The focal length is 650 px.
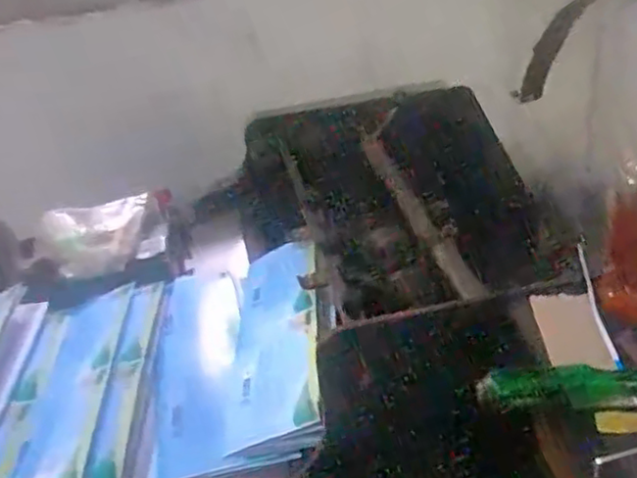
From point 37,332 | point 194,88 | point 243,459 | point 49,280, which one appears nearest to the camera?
point 243,459

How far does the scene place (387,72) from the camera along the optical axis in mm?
1059

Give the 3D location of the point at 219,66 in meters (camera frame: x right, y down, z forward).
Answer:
(-0.143, -0.249, 0.937)

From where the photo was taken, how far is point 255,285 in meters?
0.846

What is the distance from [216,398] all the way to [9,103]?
0.636 metres

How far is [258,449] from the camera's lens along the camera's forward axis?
604mm

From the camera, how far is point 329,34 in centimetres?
92.3

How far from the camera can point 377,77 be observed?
106.4 centimetres

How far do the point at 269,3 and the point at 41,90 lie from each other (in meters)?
0.413

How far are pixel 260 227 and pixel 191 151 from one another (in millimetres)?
187

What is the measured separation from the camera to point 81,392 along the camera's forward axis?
68.5 cm

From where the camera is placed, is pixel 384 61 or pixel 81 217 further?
pixel 384 61

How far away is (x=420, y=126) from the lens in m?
0.902

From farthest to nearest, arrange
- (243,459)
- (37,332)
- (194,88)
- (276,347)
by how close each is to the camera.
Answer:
(194,88) → (37,332) → (276,347) → (243,459)

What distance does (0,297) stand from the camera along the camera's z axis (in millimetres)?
808

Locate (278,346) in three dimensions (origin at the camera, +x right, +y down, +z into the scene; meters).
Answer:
(-0.043, 0.116, 0.705)

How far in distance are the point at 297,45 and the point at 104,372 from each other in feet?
1.634

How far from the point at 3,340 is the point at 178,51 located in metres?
0.442

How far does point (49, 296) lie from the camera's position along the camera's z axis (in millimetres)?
846

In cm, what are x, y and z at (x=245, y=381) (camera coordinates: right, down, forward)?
(-7.7, 14.9, 68.3)

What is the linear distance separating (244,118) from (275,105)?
5.8 cm

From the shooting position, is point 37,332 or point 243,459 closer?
point 243,459

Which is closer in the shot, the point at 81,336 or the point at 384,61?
the point at 81,336
